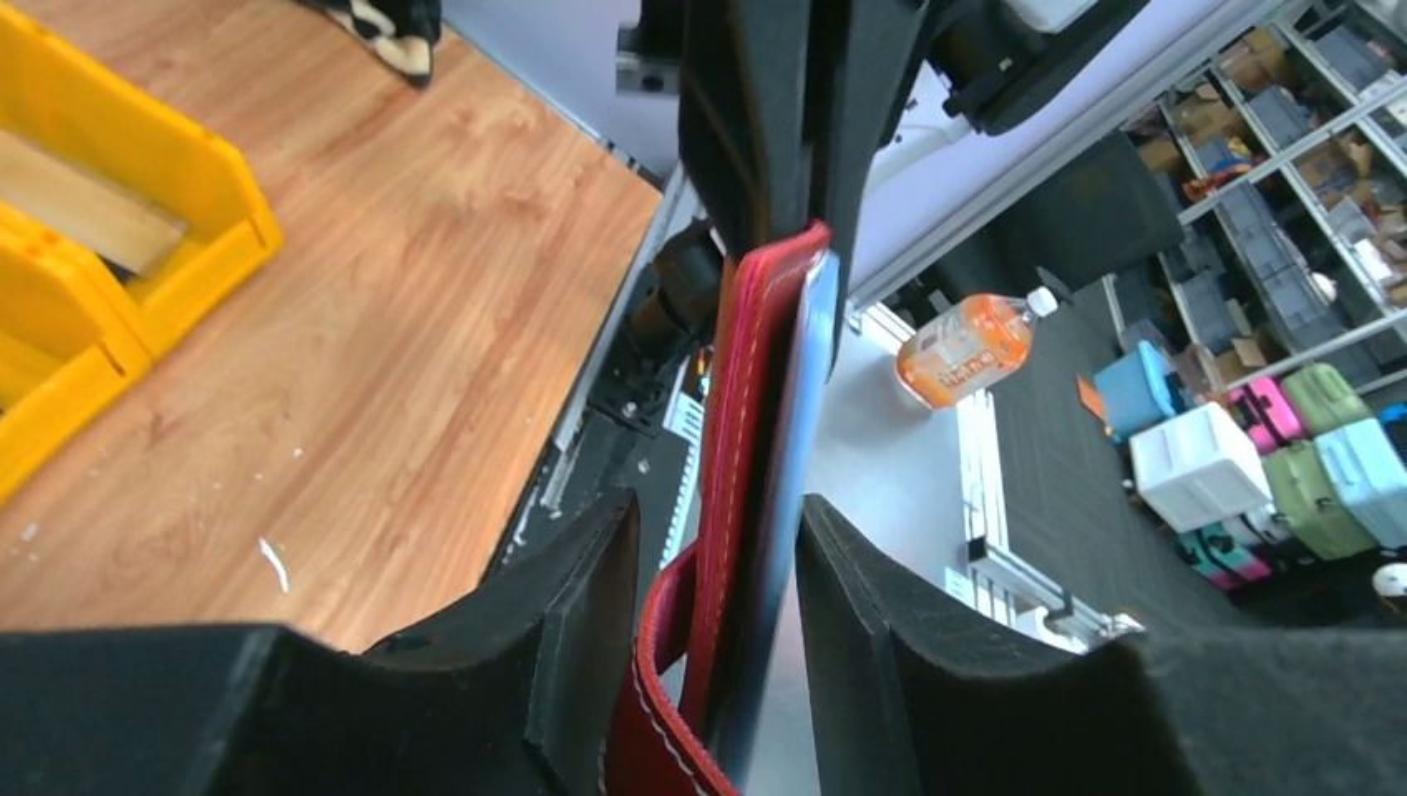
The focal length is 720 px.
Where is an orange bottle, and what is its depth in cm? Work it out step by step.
Pixel: (969, 347)
Edge pixels: (908, 389), (1051, 293)
Apparent size = √((1051 - 908)² + (389 - 293)²) = 172 px
True size ≈ 20.3 cm
Depth = focal length × true size / apparent size = 720 × 20.3 / 172 = 85.0 cm
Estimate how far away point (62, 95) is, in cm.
40.5
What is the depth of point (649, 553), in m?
0.565
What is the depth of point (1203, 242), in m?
4.583
